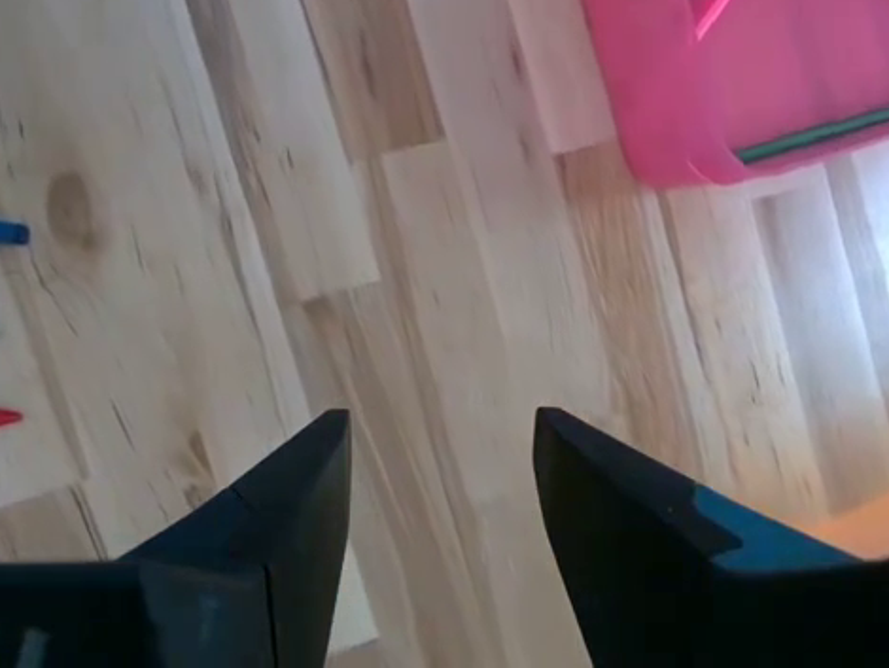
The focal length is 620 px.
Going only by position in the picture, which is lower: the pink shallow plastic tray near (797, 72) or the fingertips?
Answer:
The fingertips
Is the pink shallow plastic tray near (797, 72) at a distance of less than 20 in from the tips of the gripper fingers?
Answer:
Yep
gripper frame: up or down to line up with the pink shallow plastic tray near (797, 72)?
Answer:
Up
